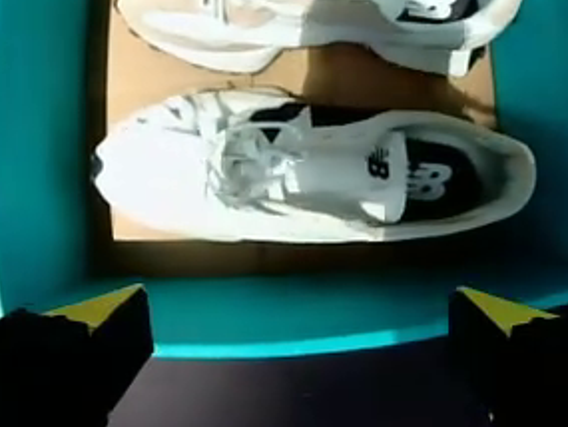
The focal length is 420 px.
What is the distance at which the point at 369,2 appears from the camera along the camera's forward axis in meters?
0.21

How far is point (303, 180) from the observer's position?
0.23 meters

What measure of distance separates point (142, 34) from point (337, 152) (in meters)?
0.17

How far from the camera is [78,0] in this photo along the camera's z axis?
282 millimetres

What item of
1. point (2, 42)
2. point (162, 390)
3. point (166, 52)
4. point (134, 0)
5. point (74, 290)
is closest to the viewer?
point (2, 42)

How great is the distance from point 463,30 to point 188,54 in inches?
7.56

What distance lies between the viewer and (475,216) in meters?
0.24

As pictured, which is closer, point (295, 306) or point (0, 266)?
point (0, 266)

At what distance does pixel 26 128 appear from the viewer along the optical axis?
9.08 inches

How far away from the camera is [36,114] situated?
0.24 m

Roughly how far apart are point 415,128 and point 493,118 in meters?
0.13

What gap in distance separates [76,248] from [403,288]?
9.53 inches

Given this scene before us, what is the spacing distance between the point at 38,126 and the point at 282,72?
18.9 cm

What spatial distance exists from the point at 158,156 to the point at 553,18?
0.28 m

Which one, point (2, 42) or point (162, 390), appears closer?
point (2, 42)

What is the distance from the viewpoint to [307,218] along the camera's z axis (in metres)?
0.23

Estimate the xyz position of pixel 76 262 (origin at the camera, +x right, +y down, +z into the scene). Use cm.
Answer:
(-16.0, 4.3, 29.9)

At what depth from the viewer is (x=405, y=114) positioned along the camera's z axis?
235mm

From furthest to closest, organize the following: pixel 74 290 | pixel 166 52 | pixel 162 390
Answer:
pixel 162 390, pixel 166 52, pixel 74 290

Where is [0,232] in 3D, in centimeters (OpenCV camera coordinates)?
(-16.2, 1.8, 20.3)

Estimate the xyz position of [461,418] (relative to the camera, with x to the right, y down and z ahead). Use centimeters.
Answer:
(17.3, 21.5, 36.4)

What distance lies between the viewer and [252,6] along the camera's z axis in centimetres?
23.5

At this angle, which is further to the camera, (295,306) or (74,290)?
(74,290)
